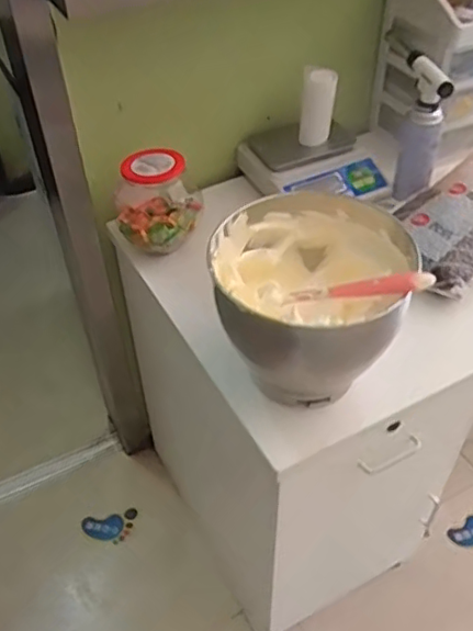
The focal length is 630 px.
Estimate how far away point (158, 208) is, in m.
1.001
